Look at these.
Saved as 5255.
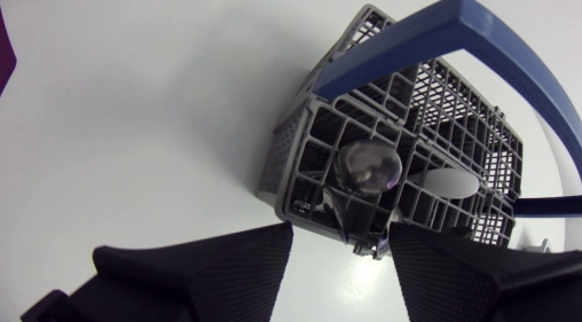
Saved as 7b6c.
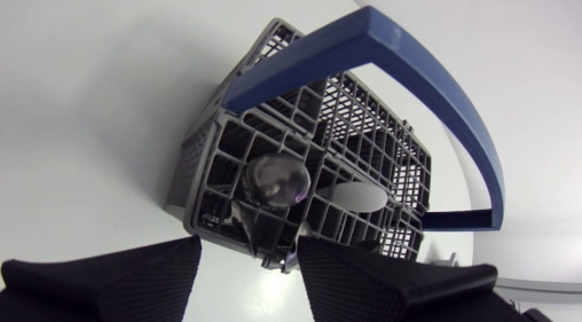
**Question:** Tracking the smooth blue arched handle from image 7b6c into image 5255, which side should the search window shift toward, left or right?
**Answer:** right

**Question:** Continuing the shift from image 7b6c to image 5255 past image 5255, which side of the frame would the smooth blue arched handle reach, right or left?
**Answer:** right

